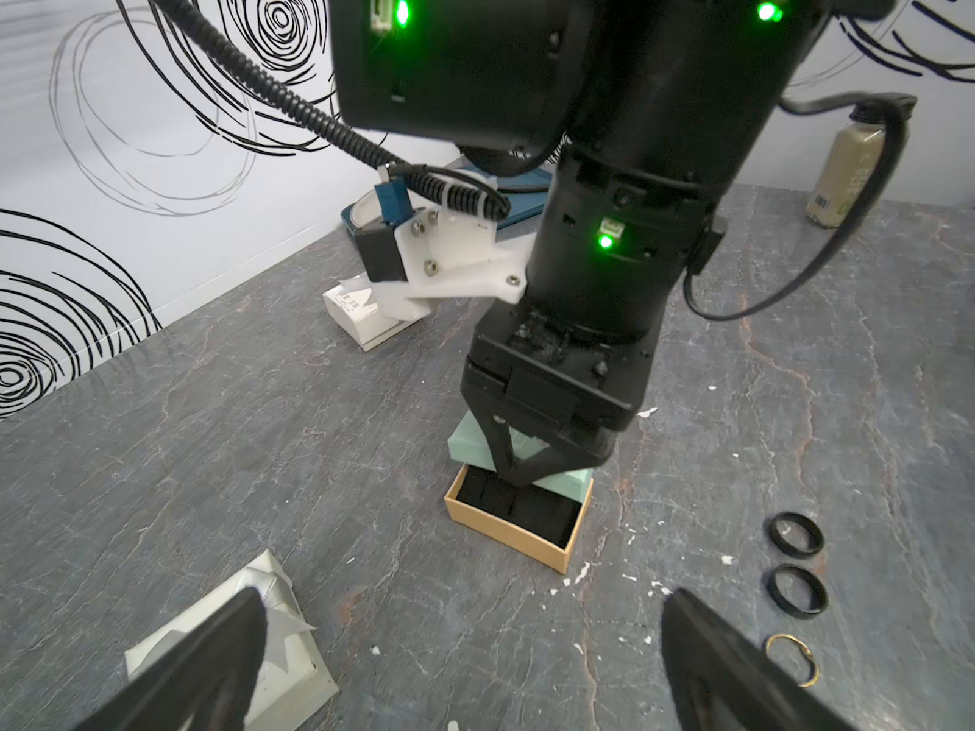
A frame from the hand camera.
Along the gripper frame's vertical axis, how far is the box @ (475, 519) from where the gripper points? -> down 10.2 cm
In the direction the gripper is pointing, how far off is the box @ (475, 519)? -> 12.2 cm
